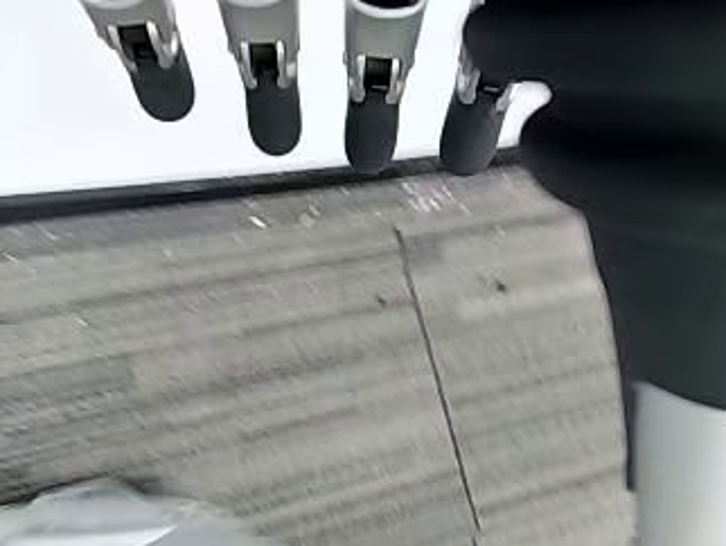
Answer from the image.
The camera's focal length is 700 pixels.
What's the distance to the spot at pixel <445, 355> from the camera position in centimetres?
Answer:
67.7
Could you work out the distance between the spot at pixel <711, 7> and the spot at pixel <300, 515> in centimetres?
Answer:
57.6
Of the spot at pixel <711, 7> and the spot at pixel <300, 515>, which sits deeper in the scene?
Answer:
spot at pixel <300, 515>
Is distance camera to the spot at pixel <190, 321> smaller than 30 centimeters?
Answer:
no
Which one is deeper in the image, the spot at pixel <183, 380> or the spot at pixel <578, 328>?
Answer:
spot at pixel <578, 328>
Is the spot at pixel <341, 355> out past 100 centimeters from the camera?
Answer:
no
